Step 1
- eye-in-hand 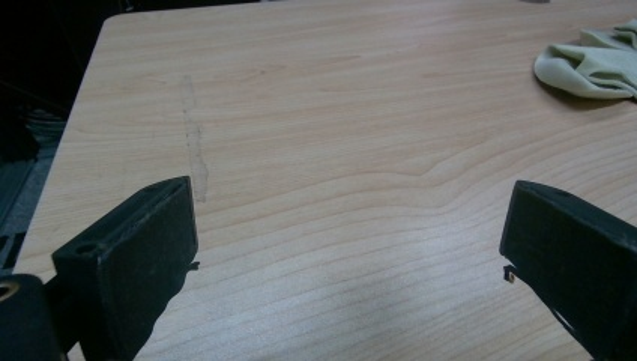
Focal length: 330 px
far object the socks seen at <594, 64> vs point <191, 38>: point <191, 38>
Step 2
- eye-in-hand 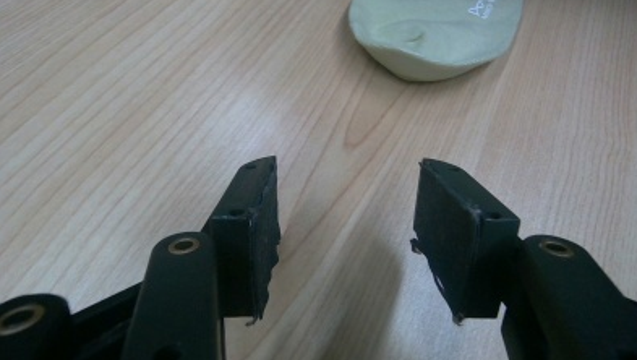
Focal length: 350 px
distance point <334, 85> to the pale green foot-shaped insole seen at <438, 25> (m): 0.060
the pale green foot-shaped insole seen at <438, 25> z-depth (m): 0.164
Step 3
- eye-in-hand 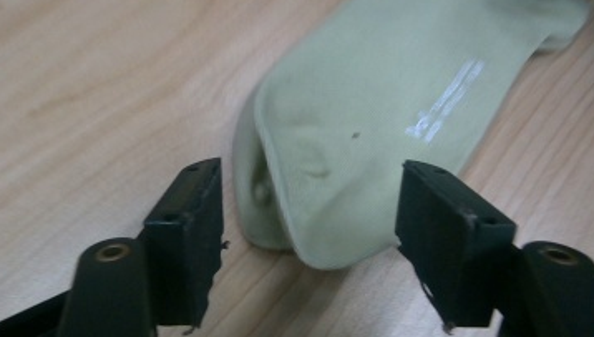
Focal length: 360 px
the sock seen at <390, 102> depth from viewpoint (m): 0.146
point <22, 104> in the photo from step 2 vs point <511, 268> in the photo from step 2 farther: point <22, 104> in the photo from step 2
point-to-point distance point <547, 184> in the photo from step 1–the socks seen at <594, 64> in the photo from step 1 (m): 0.162
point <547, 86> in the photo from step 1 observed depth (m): 0.268
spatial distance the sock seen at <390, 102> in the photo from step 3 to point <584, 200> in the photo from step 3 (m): 0.084
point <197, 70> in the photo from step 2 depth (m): 0.148
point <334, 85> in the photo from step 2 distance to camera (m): 0.150
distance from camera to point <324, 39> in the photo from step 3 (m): 0.155
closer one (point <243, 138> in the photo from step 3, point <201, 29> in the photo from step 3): point <243, 138> in the photo from step 3
